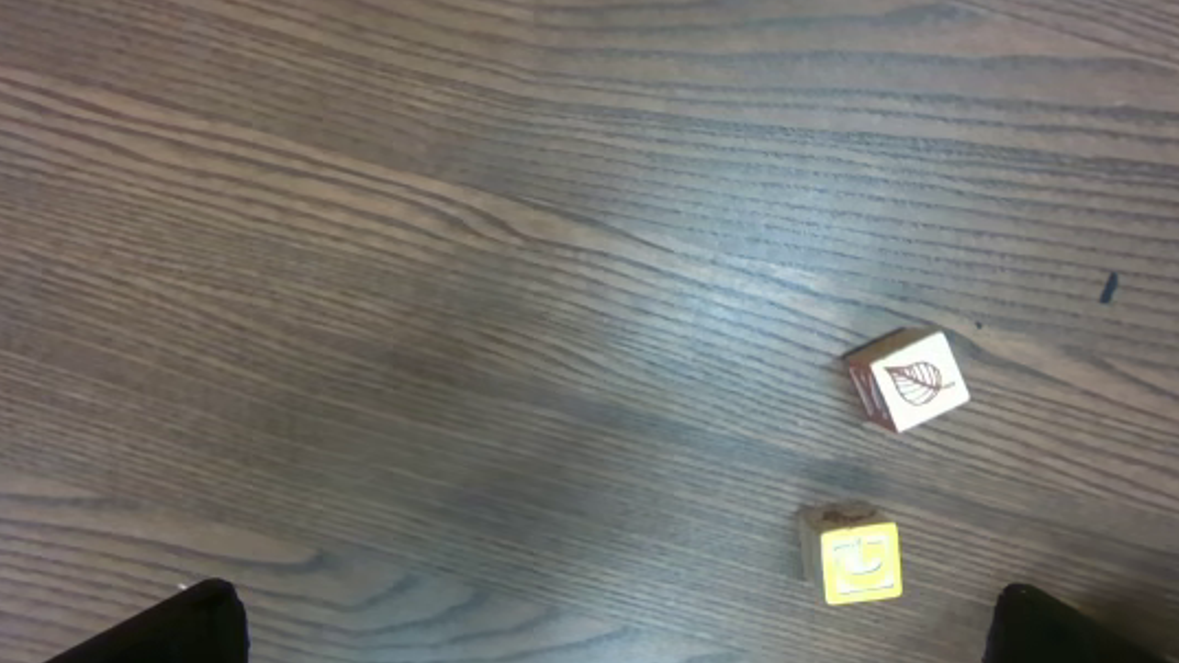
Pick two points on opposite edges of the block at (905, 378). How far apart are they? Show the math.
Physical size ≈ 3.7 cm
Edges: (861, 398), (954, 357)
Apparent size = √((954 − 861)² + (398 − 357)²) = 102 px
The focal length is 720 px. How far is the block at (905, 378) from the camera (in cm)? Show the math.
Depth = focal length × physical size ÷ apparent size = 720 × 3.7 ÷ 102 = 26.1 cm
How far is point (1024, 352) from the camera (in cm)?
29.8
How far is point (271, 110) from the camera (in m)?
0.286
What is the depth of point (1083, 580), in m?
0.308
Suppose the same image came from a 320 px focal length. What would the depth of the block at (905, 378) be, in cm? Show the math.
Depth = focal length × physical size ÷ apparent size = 320 × 3.7 ÷ 102 = 11.6 cm
